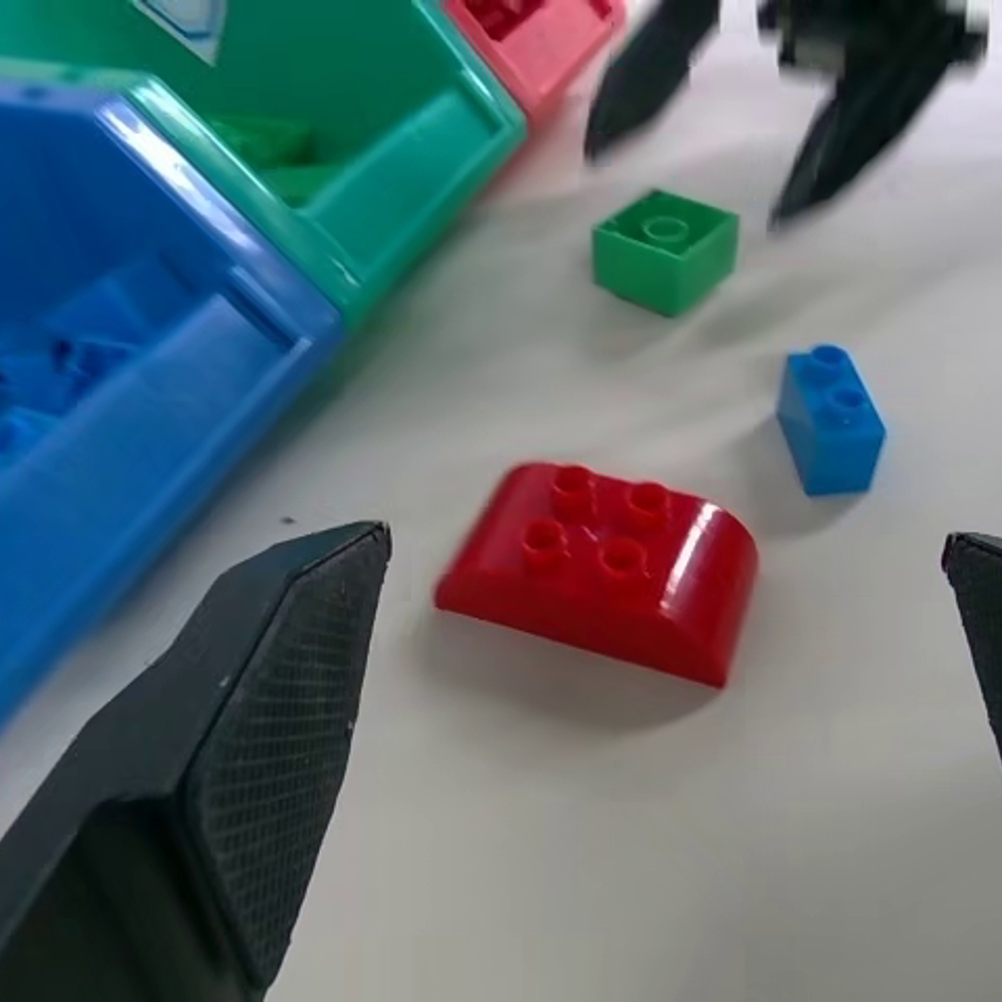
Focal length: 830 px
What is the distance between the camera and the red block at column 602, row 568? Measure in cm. Depth: 15.1 centimeters.
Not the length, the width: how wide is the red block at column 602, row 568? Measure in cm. 3.4 centimeters wide.
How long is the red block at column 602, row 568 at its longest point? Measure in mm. I'd say 56 millimeters.
